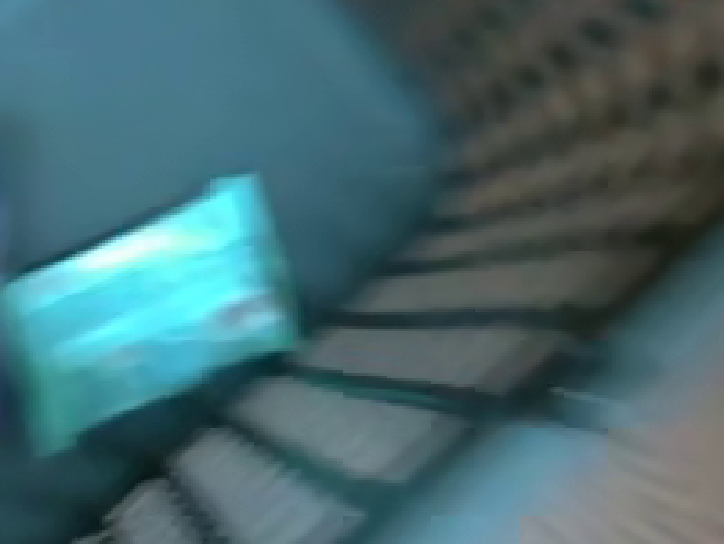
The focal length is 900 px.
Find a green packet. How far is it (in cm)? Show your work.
Position in the image: (158, 307)
Edge pixels: (113, 240), (181, 391)
Apparent size = sqrt((181 - 113)**2 + (391 - 240)**2) = 166 px
True size ~ 7.7 cm
Depth = focal length * true size / apparent size = 900 * 7.7 / 166 = 41.7 cm
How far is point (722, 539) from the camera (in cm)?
50.1
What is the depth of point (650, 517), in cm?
49.6
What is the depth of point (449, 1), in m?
0.384
